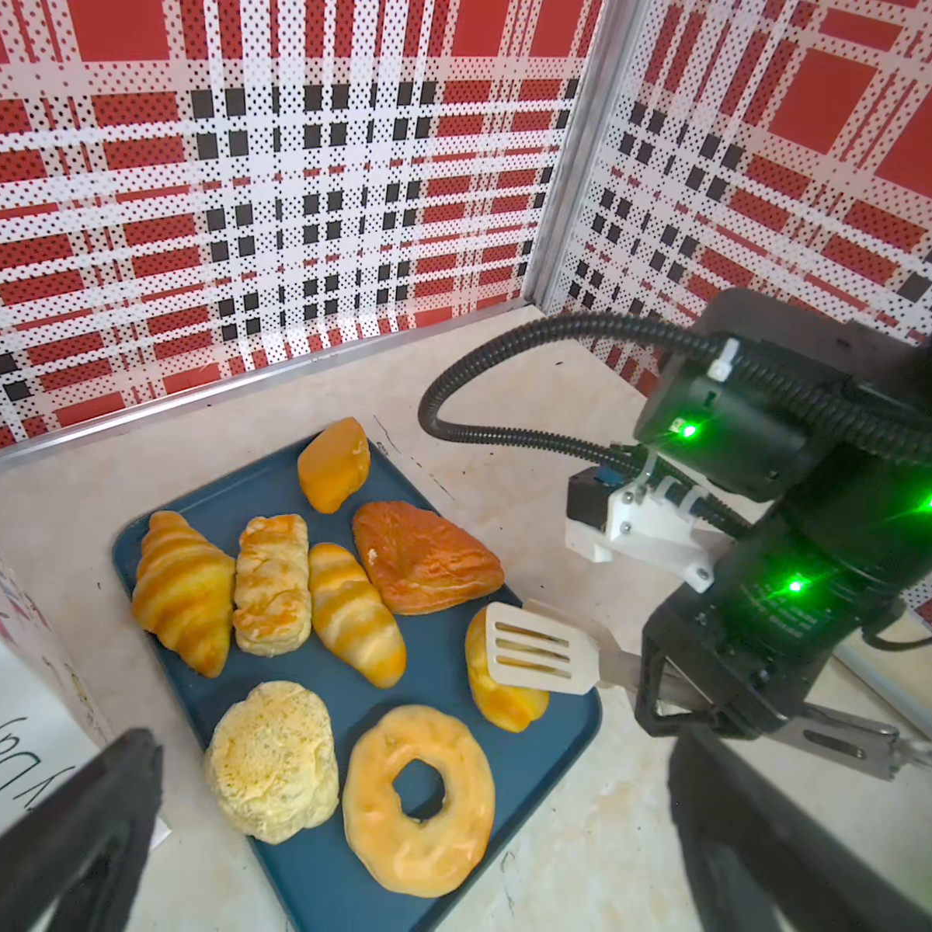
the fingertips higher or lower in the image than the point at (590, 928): higher
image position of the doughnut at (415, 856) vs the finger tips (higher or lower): lower
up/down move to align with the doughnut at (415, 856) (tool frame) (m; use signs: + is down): +0.27
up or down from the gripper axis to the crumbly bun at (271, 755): down
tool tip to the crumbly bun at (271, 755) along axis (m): 0.16
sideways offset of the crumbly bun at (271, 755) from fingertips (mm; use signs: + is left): +90
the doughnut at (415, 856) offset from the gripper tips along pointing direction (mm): 131
